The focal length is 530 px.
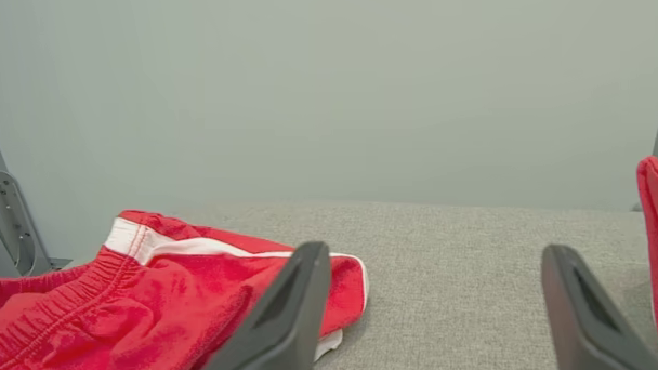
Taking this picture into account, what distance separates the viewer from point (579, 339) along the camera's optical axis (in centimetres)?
7.6

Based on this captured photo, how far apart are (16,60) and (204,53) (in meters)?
0.279

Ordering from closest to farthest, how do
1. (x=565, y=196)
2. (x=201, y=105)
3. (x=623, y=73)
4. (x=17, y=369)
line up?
(x=17, y=369) → (x=623, y=73) → (x=565, y=196) → (x=201, y=105)

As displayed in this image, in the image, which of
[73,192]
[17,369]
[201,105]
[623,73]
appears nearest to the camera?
[17,369]

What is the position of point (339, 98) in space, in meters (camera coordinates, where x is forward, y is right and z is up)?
(0.719, 0.016, 0.113)

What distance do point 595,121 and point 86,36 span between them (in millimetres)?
680

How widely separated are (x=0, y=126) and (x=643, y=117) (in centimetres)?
91.4

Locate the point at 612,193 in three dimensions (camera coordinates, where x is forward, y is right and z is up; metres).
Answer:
(0.674, 0.385, -0.009)

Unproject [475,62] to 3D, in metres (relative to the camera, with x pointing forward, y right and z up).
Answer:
(0.655, 0.183, 0.153)

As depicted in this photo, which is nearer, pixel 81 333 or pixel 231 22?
pixel 81 333

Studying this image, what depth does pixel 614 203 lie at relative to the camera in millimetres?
680

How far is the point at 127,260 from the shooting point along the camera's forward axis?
0.314 metres

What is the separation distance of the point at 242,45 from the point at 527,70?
14.34 inches

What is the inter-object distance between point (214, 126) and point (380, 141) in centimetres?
23.4

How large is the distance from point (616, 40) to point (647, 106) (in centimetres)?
9.5

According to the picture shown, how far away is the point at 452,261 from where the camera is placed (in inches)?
13.43

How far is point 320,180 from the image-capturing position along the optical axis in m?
0.775

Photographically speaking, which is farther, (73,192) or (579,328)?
(73,192)

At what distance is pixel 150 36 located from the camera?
74.9cm

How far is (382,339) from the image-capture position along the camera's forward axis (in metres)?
0.277

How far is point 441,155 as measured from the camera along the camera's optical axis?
28.11 inches

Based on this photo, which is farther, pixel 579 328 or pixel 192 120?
pixel 192 120

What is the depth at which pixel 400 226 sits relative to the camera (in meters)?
0.398
